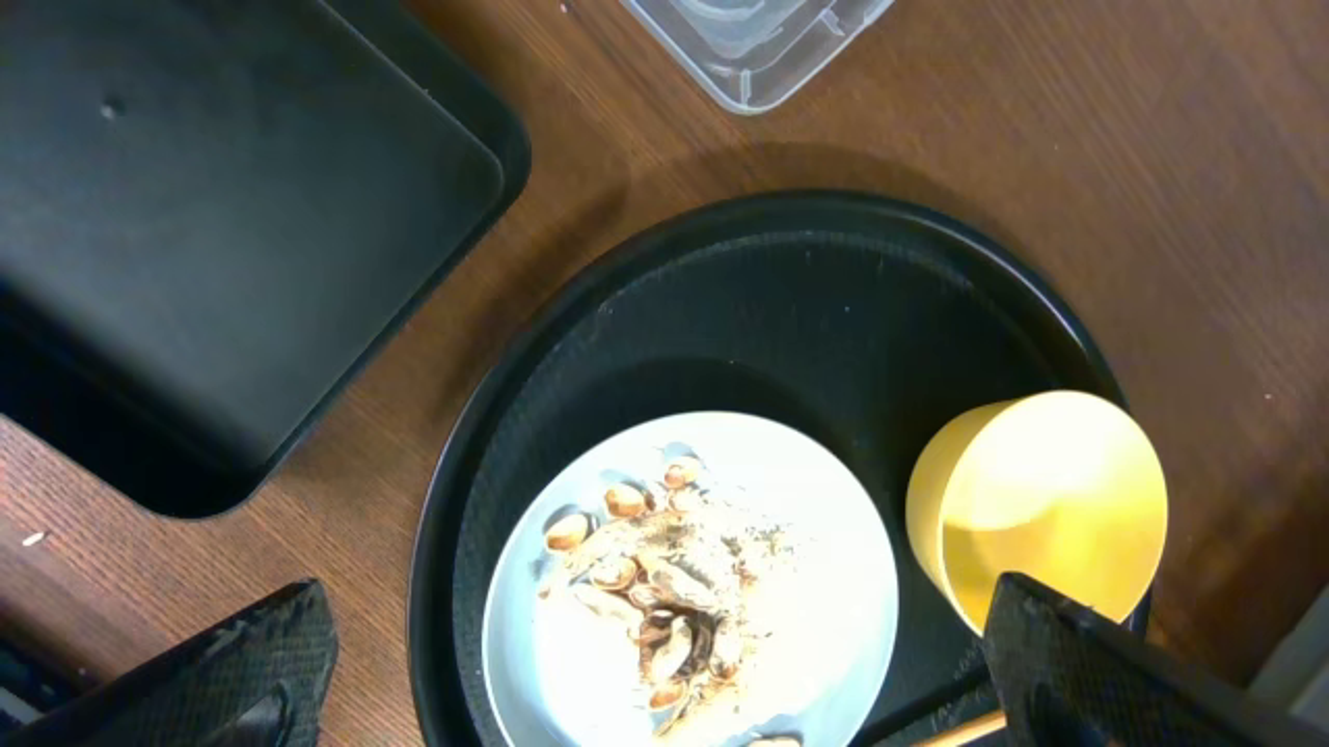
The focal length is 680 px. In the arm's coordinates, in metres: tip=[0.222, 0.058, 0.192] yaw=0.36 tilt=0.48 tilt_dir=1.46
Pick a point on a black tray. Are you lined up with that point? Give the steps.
Black tray: pixel (264, 158)
Where the gripper would land: (554, 438)
Error right in the picture ≈ -0.113 m
Error up in the picture ≈ 0.111 m
Picture right, in the arm's axes = (cos(yaw), sin(yaw)) = (cos(0.36), sin(0.36)) = (0.936, 0.352)
Picture up, in the arm's axes = (-sin(yaw), cos(yaw)) = (-0.352, 0.936)
Move = error right × picture right + error up × picture up = -0.113 × (0.936, 0.352) + 0.111 × (-0.352, 0.936) = (-0.145, 0.064) m
Goal = tip + move = (0.222, 0.058) + (-0.145, 0.064) = (0.077, 0.122) m
Length of the move = √((-0.145)² + 0.064²) = 0.158 m
Lined up (within 0.02 m)? 0.158 ≥ 0.02, so no
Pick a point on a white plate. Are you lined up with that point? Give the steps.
White plate: pixel (555, 692)
Where the gripper would land: (554, 438)
Error right in the picture ≈ 0.001 m
Error up in the picture ≈ -0.113 m
Picture right, in the arm's axes = (cos(yaw), sin(yaw)) = (cos(0.36), sin(0.36)) = (0.936, 0.352)
Picture up, in the arm's axes = (-sin(yaw), cos(yaw)) = (-0.352, 0.936)
Move = error right × picture right + error up × picture up = 0.001 × (0.936, 0.352) + (-0.113) × (-0.352, 0.936) = (0.041, -0.105) m
Goal = tip + move = (0.222, 0.058) + (0.041, -0.105) = (0.263, -0.047) m
Length of the move = √(0.041² + (-0.105)²) = 0.113 m
Lined up (within 0.02 m)? 0.113 ≥ 0.02, so no
